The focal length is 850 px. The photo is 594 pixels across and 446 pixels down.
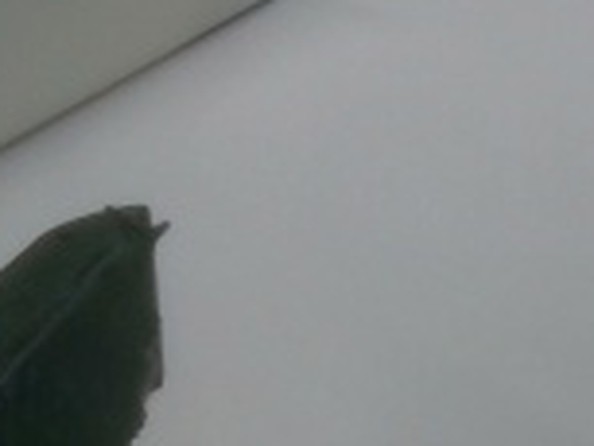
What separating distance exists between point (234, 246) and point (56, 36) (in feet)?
0.48

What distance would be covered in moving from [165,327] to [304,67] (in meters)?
0.16

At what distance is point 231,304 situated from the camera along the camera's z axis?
290mm

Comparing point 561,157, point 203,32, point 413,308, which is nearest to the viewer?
point 413,308

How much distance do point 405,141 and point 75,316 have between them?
0.876 feet

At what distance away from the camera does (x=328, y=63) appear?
15.55 inches

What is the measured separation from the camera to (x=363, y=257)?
0.957ft

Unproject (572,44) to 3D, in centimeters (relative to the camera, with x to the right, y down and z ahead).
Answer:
(12.3, -7.9, 36.1)

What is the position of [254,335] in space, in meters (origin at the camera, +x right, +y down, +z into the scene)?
(-0.013, 0.036, 0.277)

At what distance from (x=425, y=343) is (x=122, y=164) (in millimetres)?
169

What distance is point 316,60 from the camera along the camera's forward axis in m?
0.40

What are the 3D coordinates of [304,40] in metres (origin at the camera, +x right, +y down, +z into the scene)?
(0.005, -0.090, 0.414)

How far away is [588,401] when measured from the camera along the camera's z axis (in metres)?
0.23

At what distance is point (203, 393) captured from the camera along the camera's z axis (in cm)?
26.4

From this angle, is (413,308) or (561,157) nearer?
(413,308)

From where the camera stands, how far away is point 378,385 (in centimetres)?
25.0

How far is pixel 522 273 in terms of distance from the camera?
0.882 feet

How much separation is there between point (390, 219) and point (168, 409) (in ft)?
0.33

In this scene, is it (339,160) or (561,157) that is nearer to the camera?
(561,157)

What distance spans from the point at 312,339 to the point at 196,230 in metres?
0.08

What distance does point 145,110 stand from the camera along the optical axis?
0.40 metres

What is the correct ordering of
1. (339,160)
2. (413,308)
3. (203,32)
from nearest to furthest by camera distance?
(413,308) < (339,160) < (203,32)

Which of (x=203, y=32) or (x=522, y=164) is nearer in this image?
(x=522, y=164)
